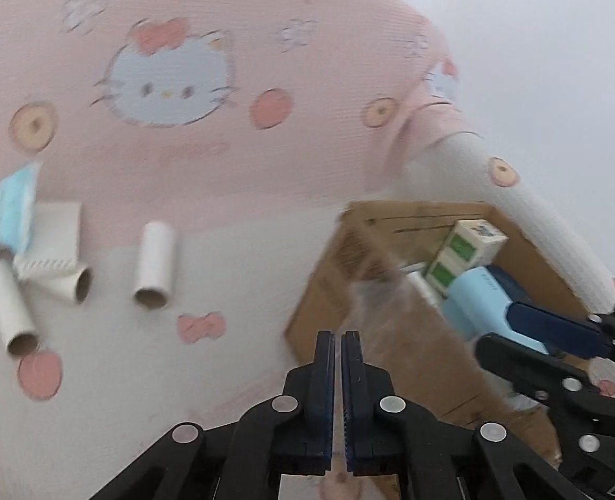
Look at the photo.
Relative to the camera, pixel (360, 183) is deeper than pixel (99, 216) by 187 millimeters.
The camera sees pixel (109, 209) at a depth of 396 millimeters.
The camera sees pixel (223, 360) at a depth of 346 millimeters.
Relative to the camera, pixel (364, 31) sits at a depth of 437 millimeters.
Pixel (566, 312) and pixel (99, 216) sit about 683 millimeters from each other.
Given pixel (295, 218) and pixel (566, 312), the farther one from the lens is pixel (295, 218).
